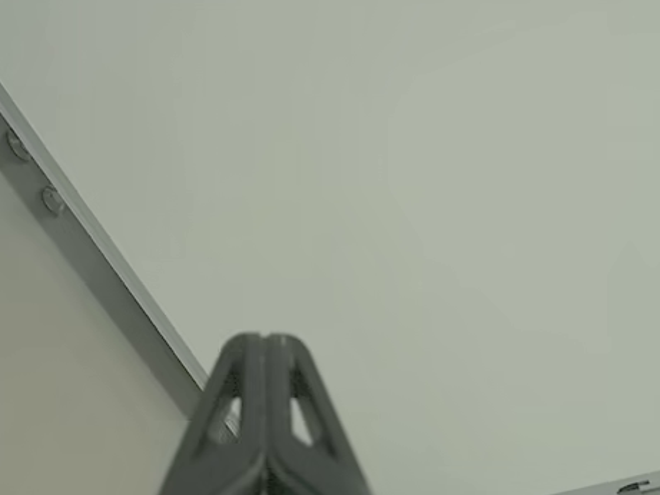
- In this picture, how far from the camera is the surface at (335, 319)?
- approx. 818 millimeters
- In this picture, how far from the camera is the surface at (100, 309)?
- approx. 873 millimeters
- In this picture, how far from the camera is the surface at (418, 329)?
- approx. 814 millimeters
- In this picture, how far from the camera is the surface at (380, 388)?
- approx. 856 millimeters
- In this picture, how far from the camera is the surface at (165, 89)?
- approx. 721 millimeters
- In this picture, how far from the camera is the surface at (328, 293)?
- approx. 805 millimeters
